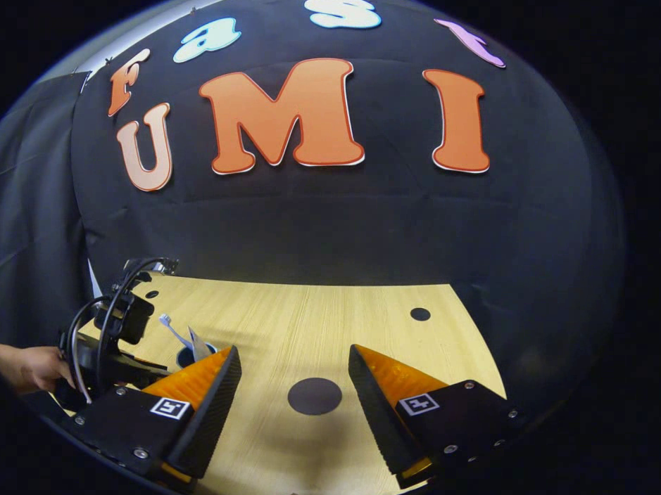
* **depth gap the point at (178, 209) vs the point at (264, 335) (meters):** 0.095
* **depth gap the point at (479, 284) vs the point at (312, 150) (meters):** 0.126
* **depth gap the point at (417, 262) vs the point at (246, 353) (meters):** 0.170
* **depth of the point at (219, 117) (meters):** 0.421
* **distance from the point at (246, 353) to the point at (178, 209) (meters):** 0.520
